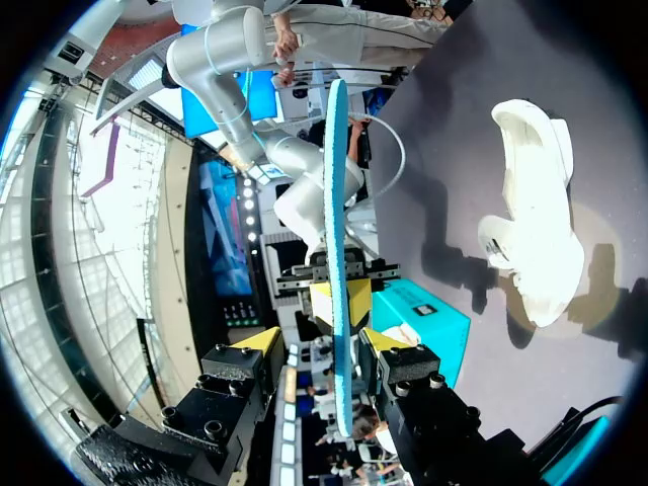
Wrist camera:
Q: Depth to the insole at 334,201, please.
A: 0.11 m
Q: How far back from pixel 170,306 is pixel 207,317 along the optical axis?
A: 0.97 m
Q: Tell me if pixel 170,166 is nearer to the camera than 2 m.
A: No
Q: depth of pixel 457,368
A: 0.40 m
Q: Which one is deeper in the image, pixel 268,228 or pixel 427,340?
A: Pixel 268,228
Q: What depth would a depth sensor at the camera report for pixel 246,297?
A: 6.29 m
